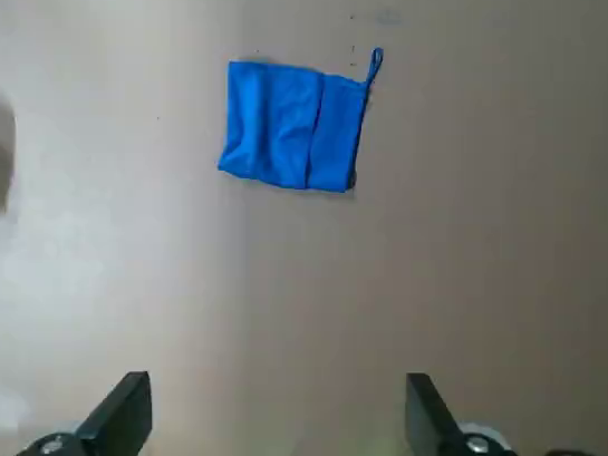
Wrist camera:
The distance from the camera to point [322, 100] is 21.4 in.
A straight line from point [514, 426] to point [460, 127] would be 17.2 in long.
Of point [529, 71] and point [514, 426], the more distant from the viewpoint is point [514, 426].
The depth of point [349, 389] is 24.5 in.
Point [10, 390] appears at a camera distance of 25.2 in.
